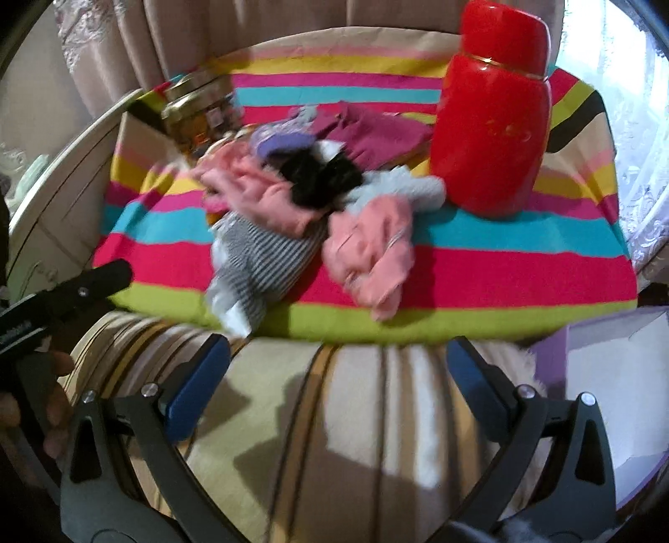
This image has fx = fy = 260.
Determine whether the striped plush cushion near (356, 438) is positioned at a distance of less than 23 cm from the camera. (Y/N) Y
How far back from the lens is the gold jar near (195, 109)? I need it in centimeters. About 29.8 cm
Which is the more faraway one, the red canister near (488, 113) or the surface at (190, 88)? The surface at (190, 88)
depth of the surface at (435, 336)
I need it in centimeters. About 20.0 cm
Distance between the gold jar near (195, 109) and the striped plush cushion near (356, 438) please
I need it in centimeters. About 43.4 cm
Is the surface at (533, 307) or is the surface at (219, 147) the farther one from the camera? The surface at (219, 147)
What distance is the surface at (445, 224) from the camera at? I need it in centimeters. About 26.0 cm
